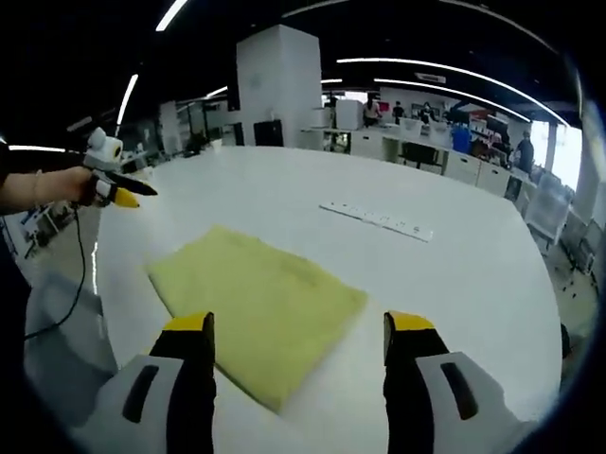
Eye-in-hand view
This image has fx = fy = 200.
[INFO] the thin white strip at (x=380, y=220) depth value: 45.6 cm
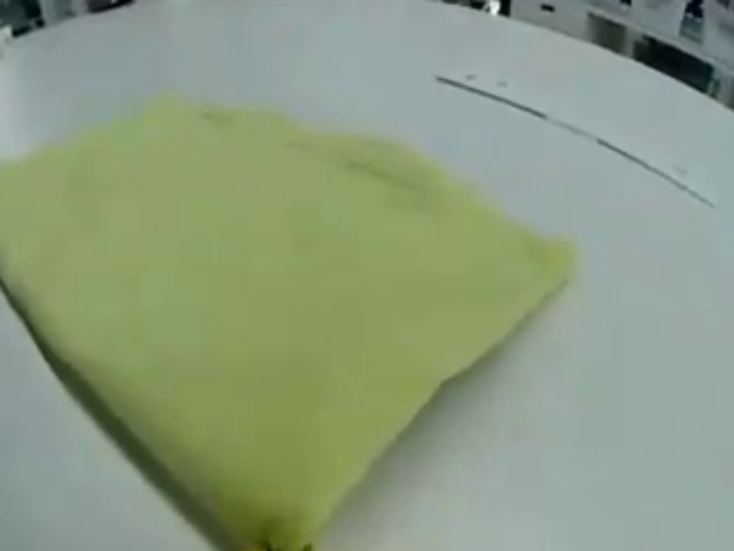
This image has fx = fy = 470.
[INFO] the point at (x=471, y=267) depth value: 20.9 cm
